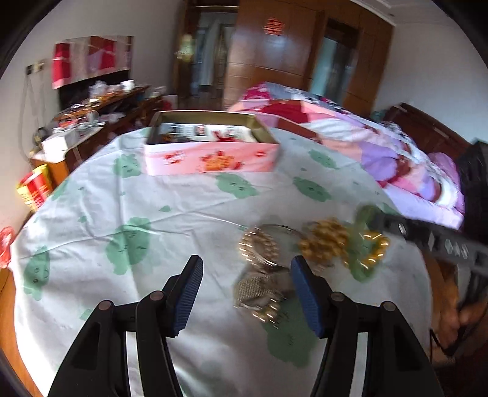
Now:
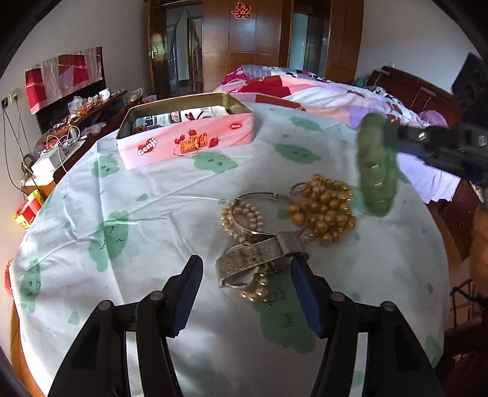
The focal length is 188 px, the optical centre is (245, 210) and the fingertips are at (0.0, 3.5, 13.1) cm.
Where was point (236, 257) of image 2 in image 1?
[253, 283]
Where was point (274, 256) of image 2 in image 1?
[288, 286]
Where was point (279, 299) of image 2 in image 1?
[284, 321]
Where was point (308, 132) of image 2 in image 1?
[324, 168]
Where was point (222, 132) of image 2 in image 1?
[247, 157]
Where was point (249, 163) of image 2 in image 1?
[269, 193]
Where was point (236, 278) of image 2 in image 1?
[250, 300]
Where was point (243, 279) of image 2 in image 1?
[256, 302]
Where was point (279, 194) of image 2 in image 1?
[294, 228]
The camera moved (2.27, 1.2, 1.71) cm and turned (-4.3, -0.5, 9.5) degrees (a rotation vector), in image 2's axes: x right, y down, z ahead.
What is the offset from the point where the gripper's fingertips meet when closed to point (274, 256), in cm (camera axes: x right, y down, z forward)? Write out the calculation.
Same point in image 1: (288, 286)
Lens distortion: too large to triangulate
Estimated depth ≈ 11.4 cm
Right of the camera = (x - centre x) × depth / focal length = (274 - 245) × 11.4 / 188 = 1.8 cm
Down from the camera = (y - centre y) × depth / focal length = (256 - 210) × 11.4 / 188 = 2.8 cm
From the fingertips = (right, down, depth) - fingertips = (1.8, 2.8, 11.4) - (0.0, 3.5, 13.1) = (1.8, -0.7, -1.7) cm
Would the fingertips close on that exact spot? maybe
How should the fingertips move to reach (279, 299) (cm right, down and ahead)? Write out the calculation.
Same point in image 1: (284, 321)
Lens distortion: too large to triangulate
Estimated depth ≈ 11.7 cm
Right of the camera ≈ 2.3 cm
Down from the camera ≈ 6.1 cm
From the fingertips = (right, down, depth) - fingertips = (2.3, 6.1, 11.7) - (0.0, 3.5, 13.1) = (2.3, 2.6, -1.4) cm
Would the fingertips close on that exact spot? no
